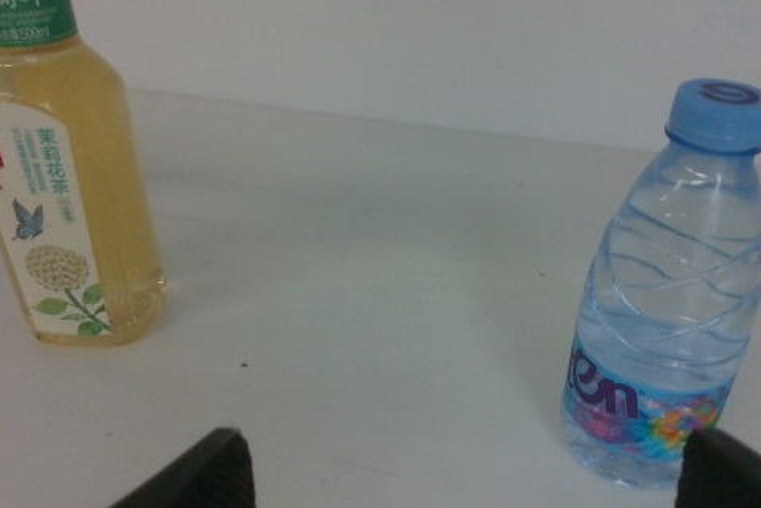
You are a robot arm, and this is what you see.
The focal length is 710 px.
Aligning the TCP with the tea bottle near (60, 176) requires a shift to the left.
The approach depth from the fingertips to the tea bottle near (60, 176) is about 20 centimetres.
